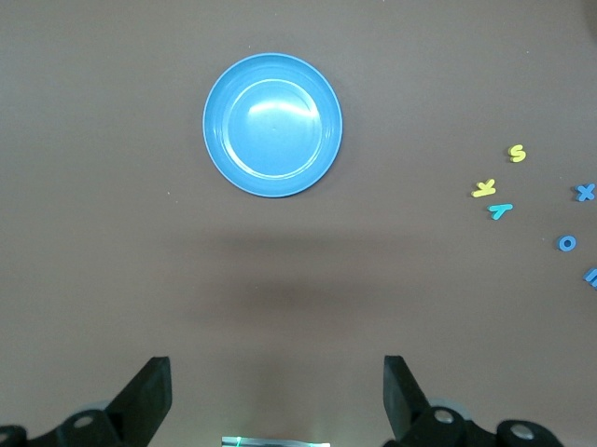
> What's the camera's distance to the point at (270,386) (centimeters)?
62.1 cm.
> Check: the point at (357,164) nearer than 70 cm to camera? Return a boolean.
True
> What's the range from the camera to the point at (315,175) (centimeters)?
52.8 cm.
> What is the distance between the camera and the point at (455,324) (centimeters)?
59.1 cm.
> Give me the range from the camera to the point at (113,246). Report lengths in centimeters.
57.6 cm.
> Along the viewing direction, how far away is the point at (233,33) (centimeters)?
50.9 cm.
